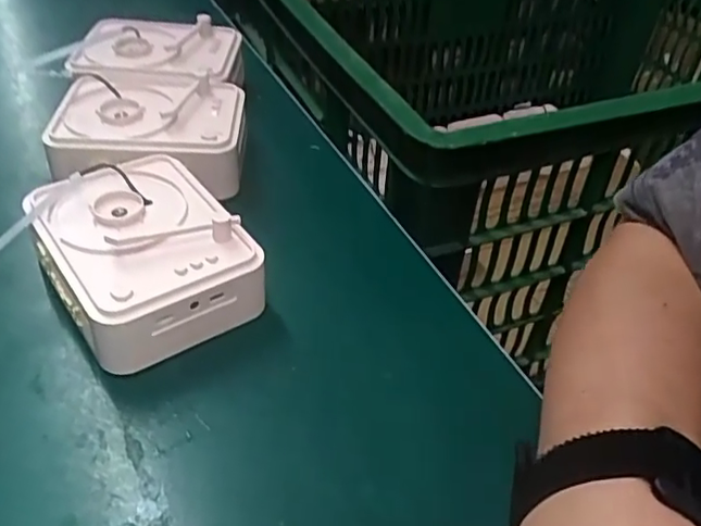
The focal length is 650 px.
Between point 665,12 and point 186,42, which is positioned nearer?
point 186,42

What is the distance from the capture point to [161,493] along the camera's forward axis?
29.2 cm

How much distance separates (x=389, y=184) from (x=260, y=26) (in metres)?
0.320

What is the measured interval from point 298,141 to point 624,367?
334 mm

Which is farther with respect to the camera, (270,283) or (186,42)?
(186,42)

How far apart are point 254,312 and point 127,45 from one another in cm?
28.3

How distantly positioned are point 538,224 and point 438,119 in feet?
1.747

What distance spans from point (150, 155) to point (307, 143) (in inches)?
5.59

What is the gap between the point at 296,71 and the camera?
62.2 cm

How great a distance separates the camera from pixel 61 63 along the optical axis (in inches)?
19.70

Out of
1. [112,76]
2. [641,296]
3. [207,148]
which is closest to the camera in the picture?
[641,296]

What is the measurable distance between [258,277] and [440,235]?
0.168 metres

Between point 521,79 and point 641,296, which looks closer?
point 641,296

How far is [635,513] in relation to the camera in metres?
0.185

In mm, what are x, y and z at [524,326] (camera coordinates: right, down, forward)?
(161, 59, 600)

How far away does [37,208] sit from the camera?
36.3 centimetres

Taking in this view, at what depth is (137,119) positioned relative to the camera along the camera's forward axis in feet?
1.472

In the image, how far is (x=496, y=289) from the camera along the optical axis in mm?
530

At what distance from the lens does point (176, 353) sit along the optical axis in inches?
13.60

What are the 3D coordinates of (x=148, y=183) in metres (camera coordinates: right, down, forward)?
(-0.122, -0.048, 0.391)

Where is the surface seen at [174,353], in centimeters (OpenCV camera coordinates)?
(-9.4, 4.8, 34.5)

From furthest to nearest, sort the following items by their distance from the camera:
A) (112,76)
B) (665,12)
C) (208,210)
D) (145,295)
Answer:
(665,12) > (112,76) > (208,210) > (145,295)

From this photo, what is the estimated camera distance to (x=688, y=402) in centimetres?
23.6
